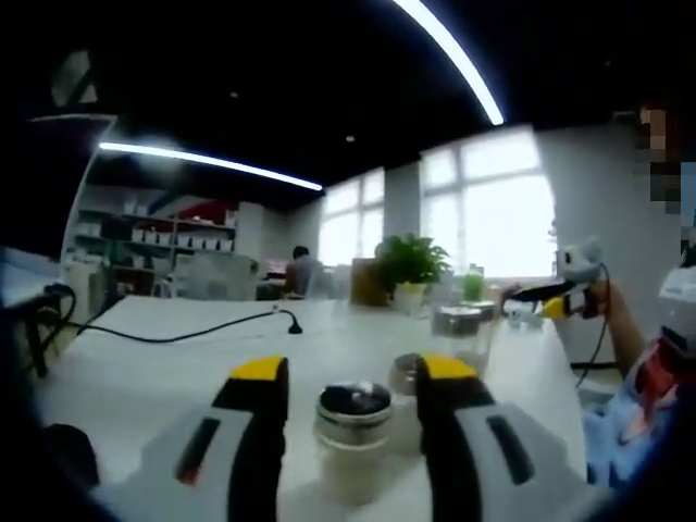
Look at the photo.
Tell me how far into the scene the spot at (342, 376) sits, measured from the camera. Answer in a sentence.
Along the camera's viewing axis, the spot at (342, 376) is 31.0 cm out.
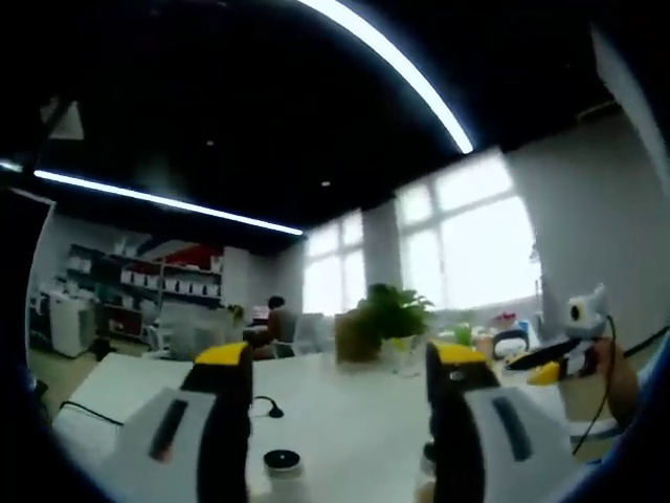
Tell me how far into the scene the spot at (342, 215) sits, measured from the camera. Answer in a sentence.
Along the camera's viewing axis, the spot at (342, 215) is 393.8 cm out.
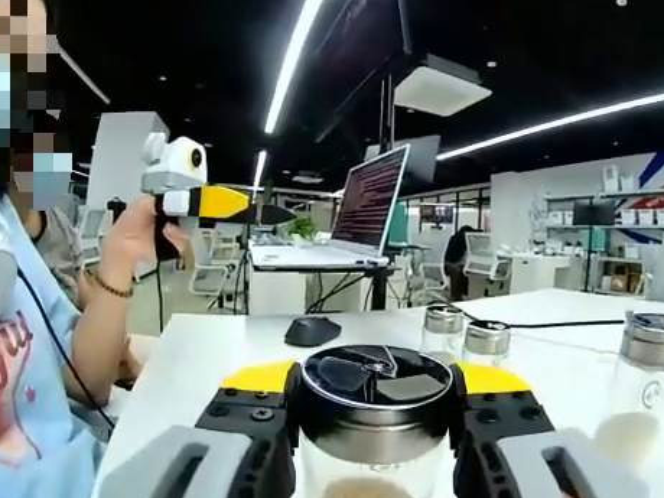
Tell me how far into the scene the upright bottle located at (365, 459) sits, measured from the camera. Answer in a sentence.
Along the camera's viewing axis, the upright bottle located at (365, 459) is 8.1 cm out.
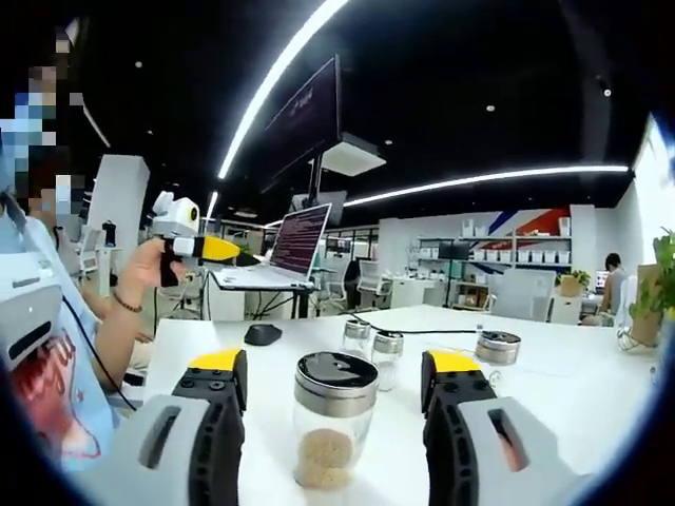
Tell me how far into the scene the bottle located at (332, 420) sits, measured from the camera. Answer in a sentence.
Along the camera's viewing axis, the bottle located at (332, 420) is 10.4 cm out.
